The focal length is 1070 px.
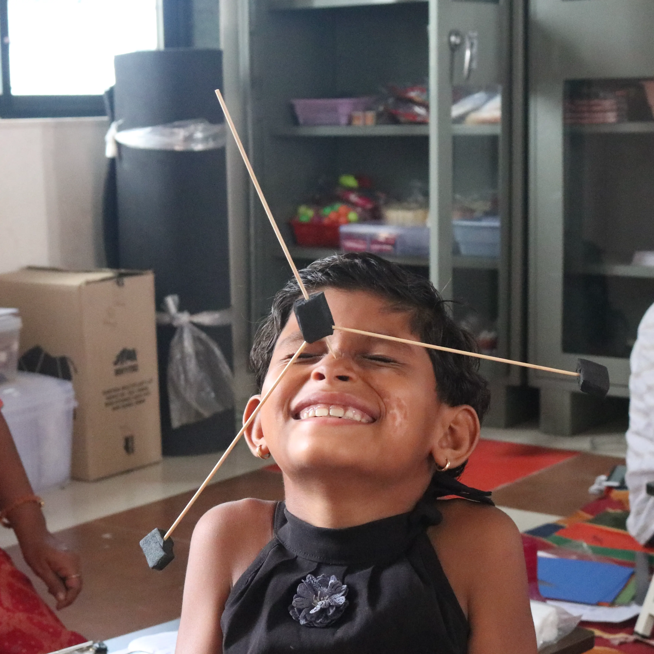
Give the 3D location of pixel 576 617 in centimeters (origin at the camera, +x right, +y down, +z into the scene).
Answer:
(28, 33, 121)

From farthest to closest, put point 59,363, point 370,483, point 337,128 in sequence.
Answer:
1. point 337,128
2. point 59,363
3. point 370,483

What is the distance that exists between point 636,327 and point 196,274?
1.44 meters

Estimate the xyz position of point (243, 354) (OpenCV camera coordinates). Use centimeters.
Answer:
(-33, 11, 420)

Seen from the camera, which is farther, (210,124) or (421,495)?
(210,124)

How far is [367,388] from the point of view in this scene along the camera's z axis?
0.89 m

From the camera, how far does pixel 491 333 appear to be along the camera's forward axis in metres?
3.65

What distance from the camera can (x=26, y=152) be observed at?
3.30m

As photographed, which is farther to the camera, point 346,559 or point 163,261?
point 163,261

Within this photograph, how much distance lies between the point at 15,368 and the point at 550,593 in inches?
62.3

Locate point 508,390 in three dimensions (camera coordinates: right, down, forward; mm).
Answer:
(618, 214, 3627)

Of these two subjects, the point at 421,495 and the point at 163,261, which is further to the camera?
the point at 163,261

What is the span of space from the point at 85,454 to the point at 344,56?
213 cm

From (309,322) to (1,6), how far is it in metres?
2.96

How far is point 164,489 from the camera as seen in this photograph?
2.98 metres

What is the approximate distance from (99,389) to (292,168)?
4.77ft

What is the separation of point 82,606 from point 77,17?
2171mm

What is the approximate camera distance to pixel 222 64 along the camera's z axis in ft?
11.9

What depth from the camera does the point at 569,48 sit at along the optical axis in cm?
337

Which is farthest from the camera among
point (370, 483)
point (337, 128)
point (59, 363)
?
point (337, 128)

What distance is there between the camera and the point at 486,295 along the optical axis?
363 centimetres

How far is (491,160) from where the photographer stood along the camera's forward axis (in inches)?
138

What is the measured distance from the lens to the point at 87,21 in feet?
11.9
